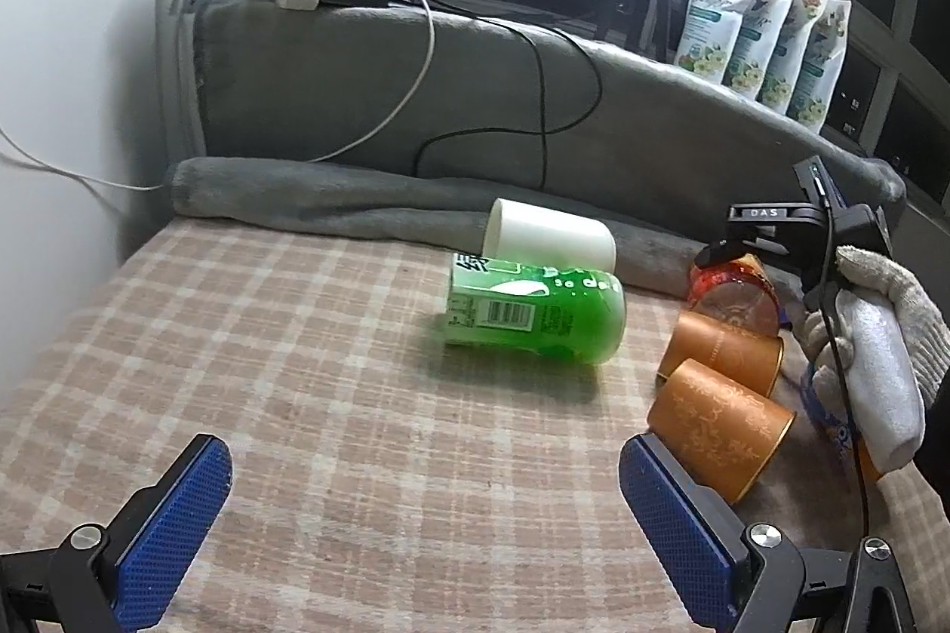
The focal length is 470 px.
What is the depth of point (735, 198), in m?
0.386
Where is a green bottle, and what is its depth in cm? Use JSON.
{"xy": [567, 314], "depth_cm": 28.5}
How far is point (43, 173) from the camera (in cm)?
26.5
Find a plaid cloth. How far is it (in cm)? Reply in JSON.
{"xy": [424, 552], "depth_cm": 20.3}
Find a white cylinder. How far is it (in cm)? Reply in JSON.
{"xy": [520, 232], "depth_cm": 33.0}
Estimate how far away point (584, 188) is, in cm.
40.9
